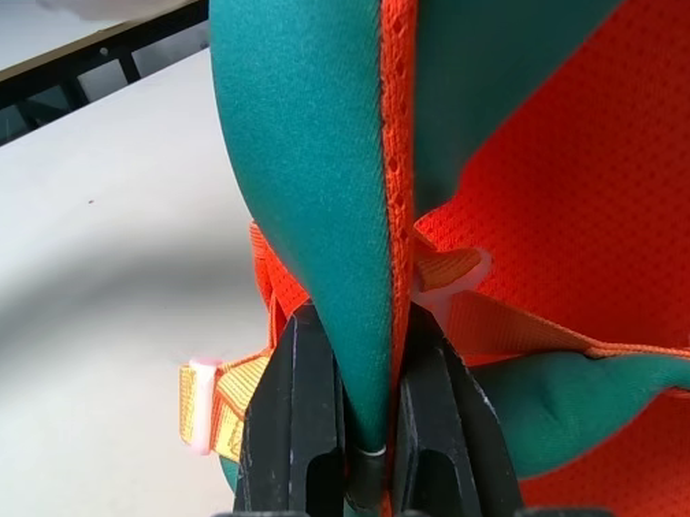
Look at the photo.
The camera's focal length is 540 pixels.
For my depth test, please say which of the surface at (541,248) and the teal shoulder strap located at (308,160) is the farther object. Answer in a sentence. Between the surface at (541,248) and the teal shoulder strap located at (308,160), the object deeper in the scene is the surface at (541,248).
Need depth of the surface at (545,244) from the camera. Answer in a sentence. The distance between the lens and the surface at (545,244) is 7.0 inches.
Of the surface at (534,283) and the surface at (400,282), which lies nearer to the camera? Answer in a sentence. In the comparison between the surface at (534,283) and the surface at (400,282), the closer to the camera is the surface at (400,282).
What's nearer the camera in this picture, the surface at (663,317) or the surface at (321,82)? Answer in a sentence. The surface at (663,317) and the surface at (321,82) differ in depth, and the closer of them is the surface at (321,82).
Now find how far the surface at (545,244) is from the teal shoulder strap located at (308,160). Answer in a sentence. The Euclidean distance from the teal shoulder strap located at (308,160) to the surface at (545,244) measures 4.6 inches.
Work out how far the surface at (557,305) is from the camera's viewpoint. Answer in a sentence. The range from the camera to the surface at (557,305) is 7.2 inches.
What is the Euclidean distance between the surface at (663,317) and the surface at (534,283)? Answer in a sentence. The actual distance between the surface at (663,317) and the surface at (534,283) is close to 1.6 inches.
